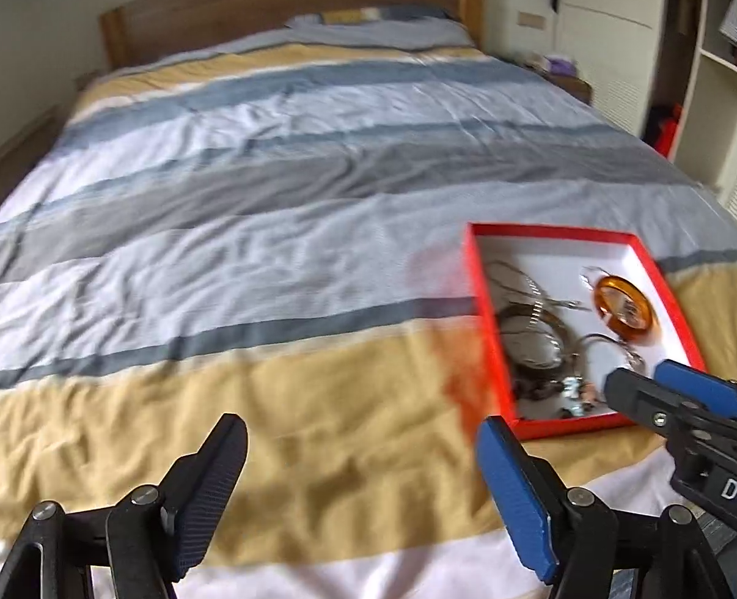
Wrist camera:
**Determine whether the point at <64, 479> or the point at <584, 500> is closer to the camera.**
The point at <584, 500> is in front.

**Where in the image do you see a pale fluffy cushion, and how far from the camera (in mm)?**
This image doesn't seem to have a pale fluffy cushion in it.

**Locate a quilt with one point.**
<231, 271>

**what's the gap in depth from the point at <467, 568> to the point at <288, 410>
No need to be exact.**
Close to 81 mm.

